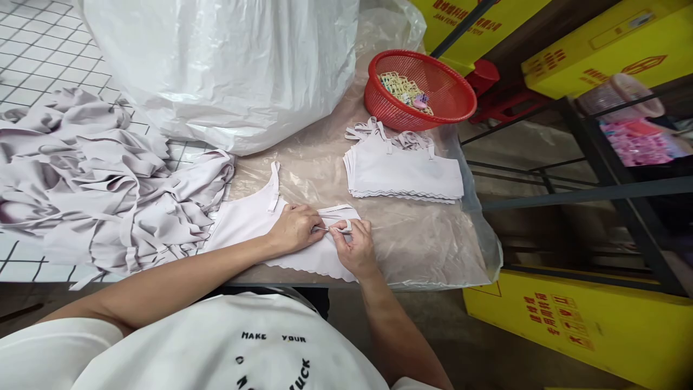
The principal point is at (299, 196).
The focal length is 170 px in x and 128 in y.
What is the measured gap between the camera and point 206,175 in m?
0.291

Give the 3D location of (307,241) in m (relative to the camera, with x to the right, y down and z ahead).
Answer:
(0.014, 0.100, 0.286)

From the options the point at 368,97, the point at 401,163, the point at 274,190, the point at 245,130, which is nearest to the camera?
the point at 245,130

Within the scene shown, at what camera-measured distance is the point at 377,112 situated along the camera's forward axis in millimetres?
473

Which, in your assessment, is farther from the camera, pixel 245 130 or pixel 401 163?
pixel 401 163

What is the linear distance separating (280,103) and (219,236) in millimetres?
302

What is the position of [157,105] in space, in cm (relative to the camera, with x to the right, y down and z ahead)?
(-20.6, -17.3, 25.0)

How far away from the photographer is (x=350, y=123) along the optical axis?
0.477 m

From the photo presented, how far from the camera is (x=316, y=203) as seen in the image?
0.361 m

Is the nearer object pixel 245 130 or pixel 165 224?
pixel 165 224

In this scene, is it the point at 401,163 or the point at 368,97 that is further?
the point at 368,97

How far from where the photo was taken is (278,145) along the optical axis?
377 mm

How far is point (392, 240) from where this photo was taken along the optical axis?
1.244 feet

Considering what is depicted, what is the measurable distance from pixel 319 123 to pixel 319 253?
383 millimetres

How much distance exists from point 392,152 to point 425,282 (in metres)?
0.388

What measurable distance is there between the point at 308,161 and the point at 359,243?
0.249 m

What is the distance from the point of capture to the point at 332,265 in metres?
0.324

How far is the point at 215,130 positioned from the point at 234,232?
0.758ft

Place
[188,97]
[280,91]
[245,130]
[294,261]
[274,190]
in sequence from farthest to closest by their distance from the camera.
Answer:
[274,190]
[294,261]
[245,130]
[280,91]
[188,97]

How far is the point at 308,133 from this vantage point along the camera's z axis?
40.3 cm

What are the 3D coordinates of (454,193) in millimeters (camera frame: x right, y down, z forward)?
(393, -7, 437)

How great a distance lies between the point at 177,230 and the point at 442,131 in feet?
2.514

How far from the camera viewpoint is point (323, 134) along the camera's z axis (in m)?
0.417
